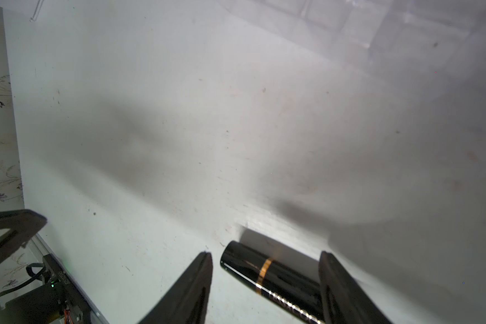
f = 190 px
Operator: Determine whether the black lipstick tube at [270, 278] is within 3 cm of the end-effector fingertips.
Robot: yes
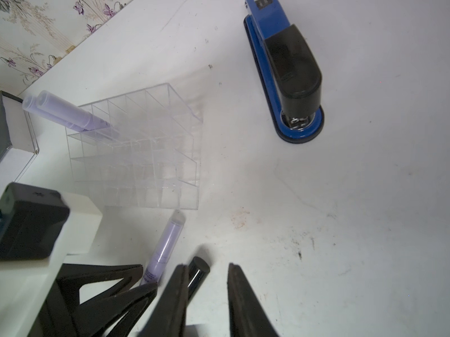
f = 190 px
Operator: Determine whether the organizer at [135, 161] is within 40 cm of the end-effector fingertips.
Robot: yes
